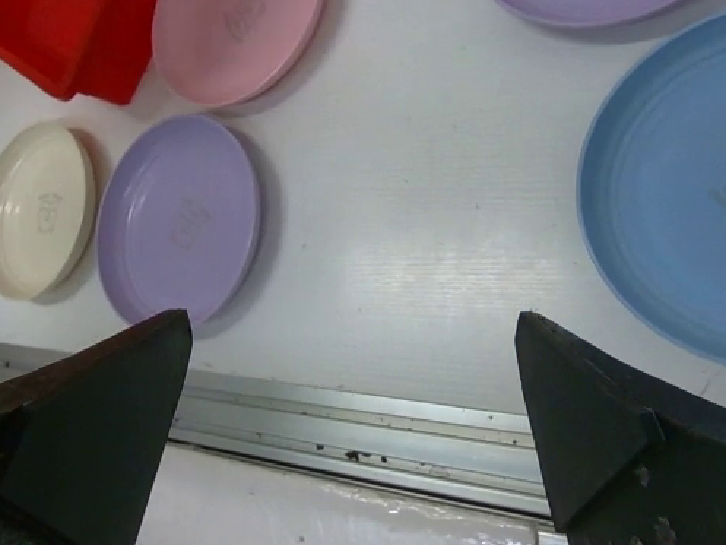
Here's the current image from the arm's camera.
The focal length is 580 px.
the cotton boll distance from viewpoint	no cotton boll in this image
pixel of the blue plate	(725, 197)
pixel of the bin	(53, 8)
